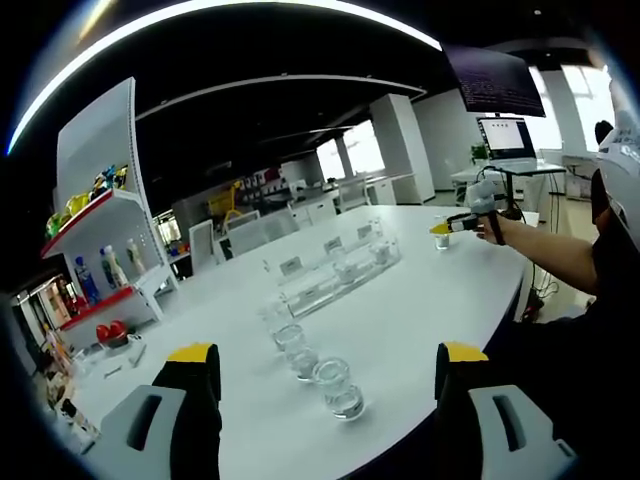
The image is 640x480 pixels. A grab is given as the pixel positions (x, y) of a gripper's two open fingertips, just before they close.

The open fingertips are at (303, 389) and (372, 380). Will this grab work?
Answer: Yes

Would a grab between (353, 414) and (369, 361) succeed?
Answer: No

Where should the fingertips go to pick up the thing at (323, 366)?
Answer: [[312, 397], [362, 376]]

